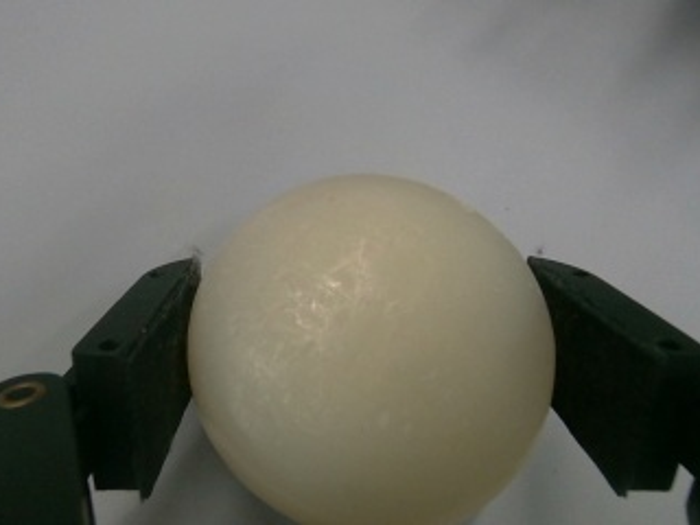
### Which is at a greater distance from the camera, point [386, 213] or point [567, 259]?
point [567, 259]

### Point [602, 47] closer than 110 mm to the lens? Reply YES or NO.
NO

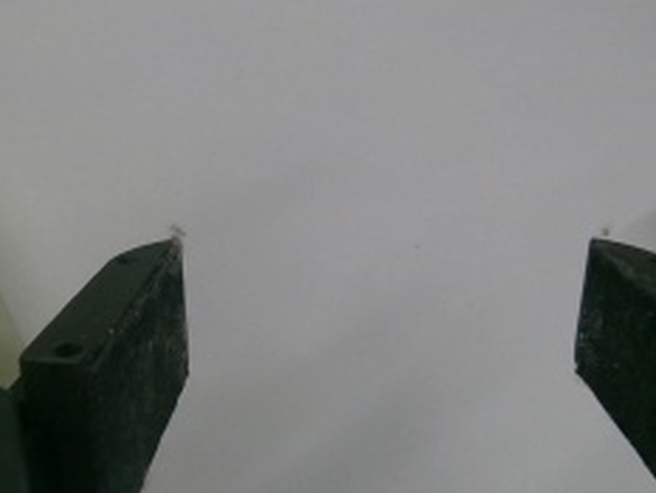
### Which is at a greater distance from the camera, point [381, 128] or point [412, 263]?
point [381, 128]

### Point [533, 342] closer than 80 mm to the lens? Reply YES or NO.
NO

